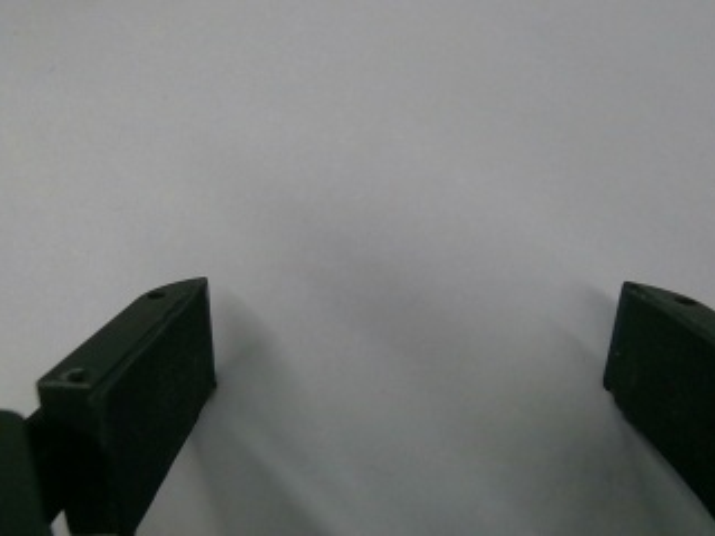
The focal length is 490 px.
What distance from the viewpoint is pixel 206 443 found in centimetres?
9.4

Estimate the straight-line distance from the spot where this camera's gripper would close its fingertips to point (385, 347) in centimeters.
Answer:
1.4

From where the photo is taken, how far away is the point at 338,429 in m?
0.096

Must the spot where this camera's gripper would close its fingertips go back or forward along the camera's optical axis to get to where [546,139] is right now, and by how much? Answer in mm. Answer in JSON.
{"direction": "forward", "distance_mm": 19}

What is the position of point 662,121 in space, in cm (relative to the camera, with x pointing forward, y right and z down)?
(13.4, 8.5, -4.1)

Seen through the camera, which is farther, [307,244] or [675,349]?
[307,244]

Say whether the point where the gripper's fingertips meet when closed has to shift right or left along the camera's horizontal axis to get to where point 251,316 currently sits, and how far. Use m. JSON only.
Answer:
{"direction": "left", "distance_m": 0.033}

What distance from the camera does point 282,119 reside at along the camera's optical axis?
135 millimetres

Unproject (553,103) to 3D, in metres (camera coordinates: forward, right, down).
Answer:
(0.137, 0.056, -0.047)

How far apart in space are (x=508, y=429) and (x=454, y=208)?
0.053 meters

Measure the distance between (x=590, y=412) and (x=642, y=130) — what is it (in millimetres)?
82

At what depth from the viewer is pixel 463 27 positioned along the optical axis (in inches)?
6.06

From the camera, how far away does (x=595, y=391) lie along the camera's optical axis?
99 millimetres

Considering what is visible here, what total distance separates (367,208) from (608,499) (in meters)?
0.079

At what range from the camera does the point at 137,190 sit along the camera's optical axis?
123 mm

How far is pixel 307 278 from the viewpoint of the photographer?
0.365 ft

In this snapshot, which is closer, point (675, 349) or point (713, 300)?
point (675, 349)

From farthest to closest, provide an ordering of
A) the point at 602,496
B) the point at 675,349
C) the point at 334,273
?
the point at 334,273, the point at 602,496, the point at 675,349

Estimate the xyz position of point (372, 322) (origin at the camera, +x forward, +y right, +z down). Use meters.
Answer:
(0.106, 0.003, 0.012)

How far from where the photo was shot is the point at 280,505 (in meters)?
0.089

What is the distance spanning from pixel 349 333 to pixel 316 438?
23 millimetres

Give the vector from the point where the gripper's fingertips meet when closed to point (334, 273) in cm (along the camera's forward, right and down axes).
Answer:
(-0.1, -1.5, -0.5)

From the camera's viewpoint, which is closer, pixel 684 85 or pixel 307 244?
pixel 307 244

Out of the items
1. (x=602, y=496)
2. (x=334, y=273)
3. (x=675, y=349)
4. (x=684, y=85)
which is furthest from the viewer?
(x=684, y=85)

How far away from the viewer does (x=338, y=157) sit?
12.8 cm

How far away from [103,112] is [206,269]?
6.2 cm

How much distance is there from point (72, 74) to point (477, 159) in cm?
12.1
